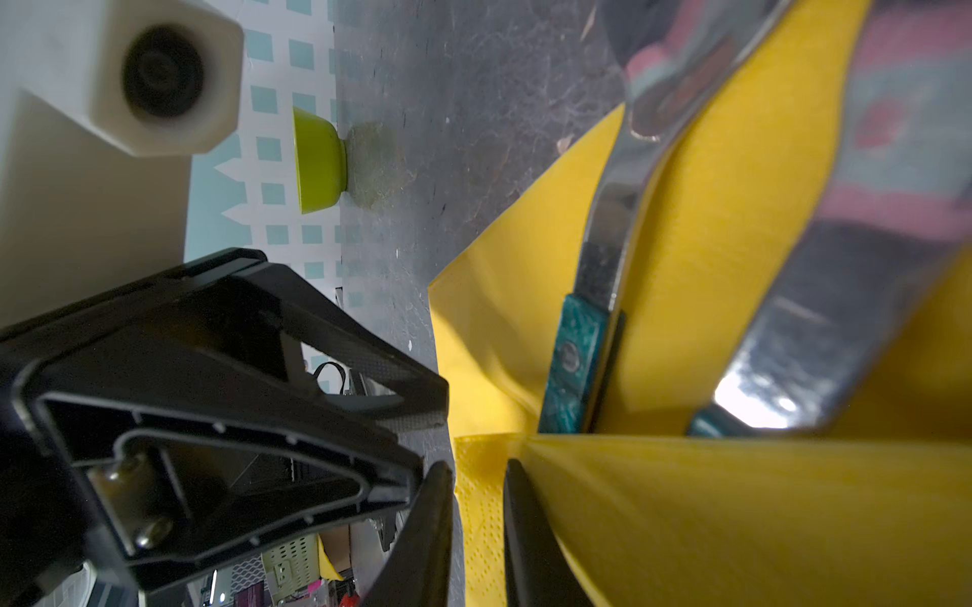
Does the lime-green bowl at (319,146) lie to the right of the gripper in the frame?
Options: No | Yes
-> No
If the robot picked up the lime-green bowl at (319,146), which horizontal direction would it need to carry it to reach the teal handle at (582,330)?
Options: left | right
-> right
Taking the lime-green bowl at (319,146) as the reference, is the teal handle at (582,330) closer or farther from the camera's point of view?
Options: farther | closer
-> closer
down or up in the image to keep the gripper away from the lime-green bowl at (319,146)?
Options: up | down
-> down
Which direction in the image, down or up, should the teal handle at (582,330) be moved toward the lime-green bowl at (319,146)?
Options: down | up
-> up
